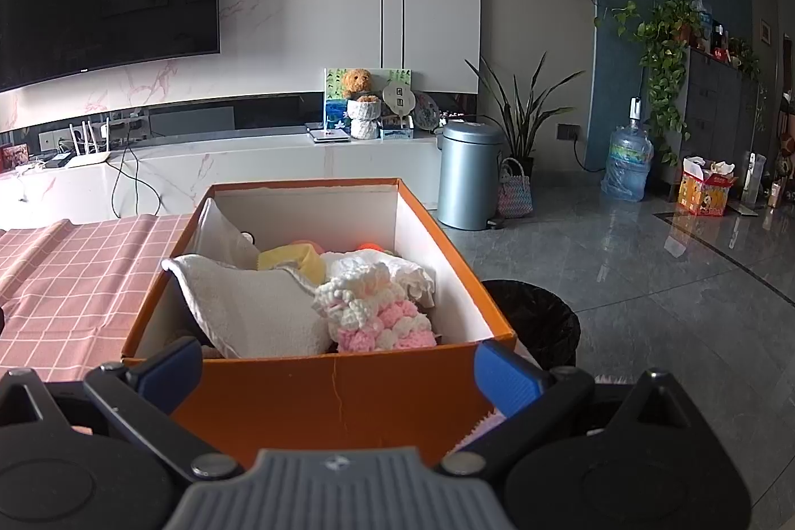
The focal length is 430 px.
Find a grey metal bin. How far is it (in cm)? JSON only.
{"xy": [469, 177], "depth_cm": 159.4}
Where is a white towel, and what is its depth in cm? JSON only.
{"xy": [245, 308], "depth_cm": 28.4}
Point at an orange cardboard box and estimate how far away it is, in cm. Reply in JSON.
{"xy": [324, 404], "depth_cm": 21.7}
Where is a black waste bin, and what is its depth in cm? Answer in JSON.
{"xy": [534, 319], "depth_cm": 79.9}
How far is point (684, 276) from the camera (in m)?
1.272
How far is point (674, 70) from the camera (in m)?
1.765
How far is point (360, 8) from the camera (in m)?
1.689
